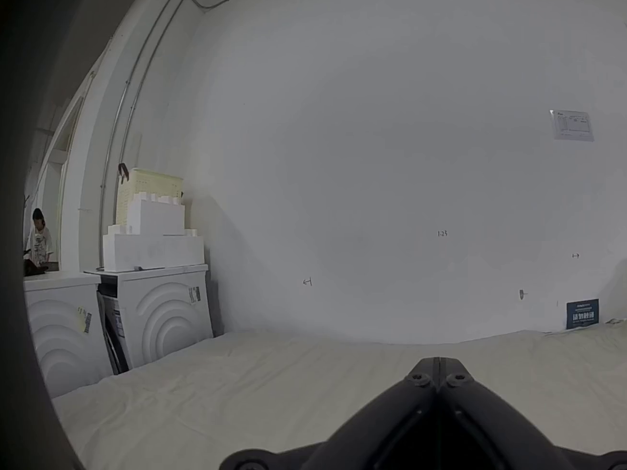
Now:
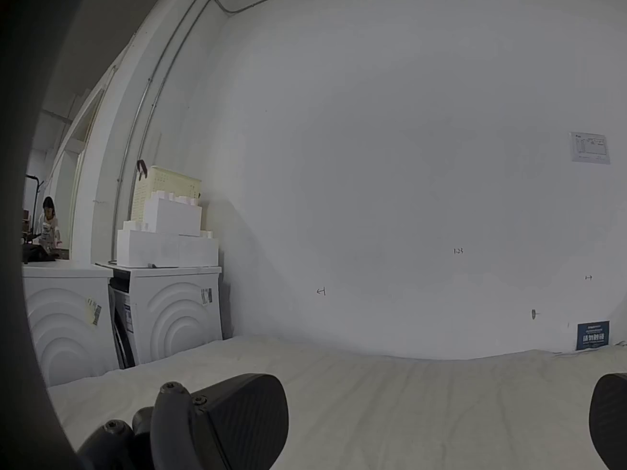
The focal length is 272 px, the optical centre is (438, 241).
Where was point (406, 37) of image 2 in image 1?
[383, 22]
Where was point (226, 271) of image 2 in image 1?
[213, 268]
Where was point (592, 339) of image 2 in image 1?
[581, 317]
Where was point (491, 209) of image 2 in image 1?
[474, 190]
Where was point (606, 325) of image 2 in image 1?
[595, 303]
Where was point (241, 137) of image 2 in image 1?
[221, 132]
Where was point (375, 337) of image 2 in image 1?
[363, 324]
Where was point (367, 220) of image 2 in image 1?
[350, 207]
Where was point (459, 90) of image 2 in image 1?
[438, 72]
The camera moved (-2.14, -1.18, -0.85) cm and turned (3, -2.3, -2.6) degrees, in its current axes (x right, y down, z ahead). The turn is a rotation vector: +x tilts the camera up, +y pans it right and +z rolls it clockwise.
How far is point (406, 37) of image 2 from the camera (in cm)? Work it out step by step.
Match in image 1: (383, 22)
Lens distortion: too large to triangulate
Estimated depth ≈ 127.8 cm
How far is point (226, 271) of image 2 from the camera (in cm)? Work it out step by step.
Match in image 1: (213, 268)
Lens distortion: too large to triangulate
Estimated depth ≈ 124.4 cm
